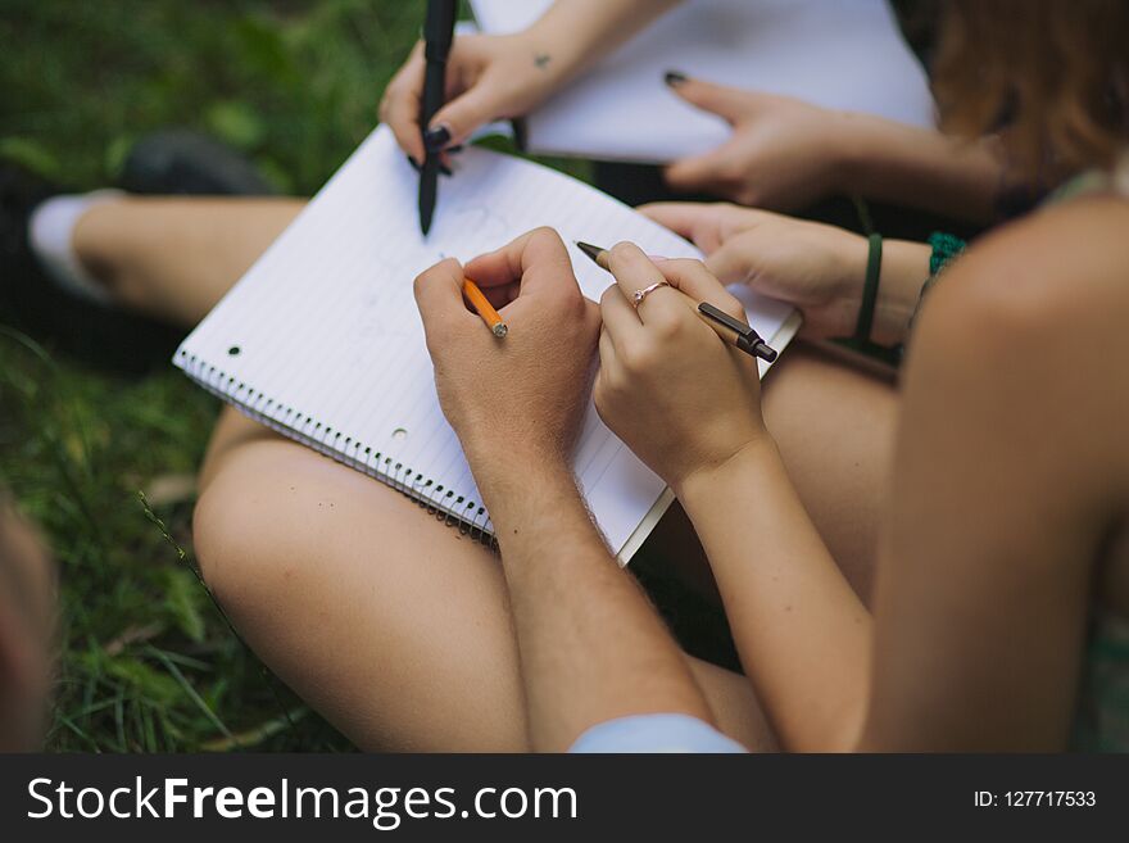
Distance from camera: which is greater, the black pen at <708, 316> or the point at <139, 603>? the point at <139, 603>
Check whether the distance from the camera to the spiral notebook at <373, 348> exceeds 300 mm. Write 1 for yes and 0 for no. 1
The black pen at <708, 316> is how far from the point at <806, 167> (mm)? 199 mm
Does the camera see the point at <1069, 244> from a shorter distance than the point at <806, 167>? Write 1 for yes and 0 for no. 1
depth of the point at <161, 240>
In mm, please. 983 mm
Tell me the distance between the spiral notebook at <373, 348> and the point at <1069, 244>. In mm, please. 364 mm
